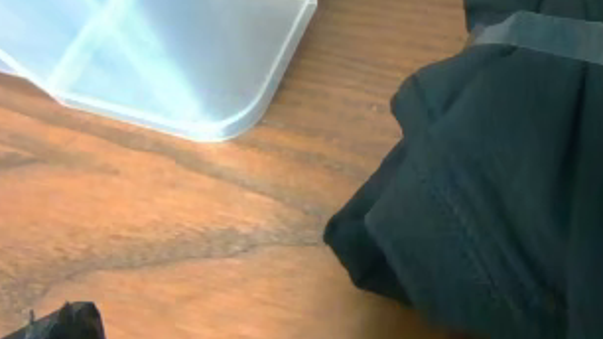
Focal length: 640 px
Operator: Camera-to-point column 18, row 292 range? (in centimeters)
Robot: 21.2 centimetres, roughly.
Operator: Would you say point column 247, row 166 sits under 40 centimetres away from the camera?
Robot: Yes.
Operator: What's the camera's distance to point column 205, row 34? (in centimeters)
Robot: Its depth is about 18.6 centimetres.
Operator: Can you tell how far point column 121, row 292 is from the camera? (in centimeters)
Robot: I'd say 20.5 centimetres.
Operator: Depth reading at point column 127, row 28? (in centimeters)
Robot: The depth is 16.4 centimetres.
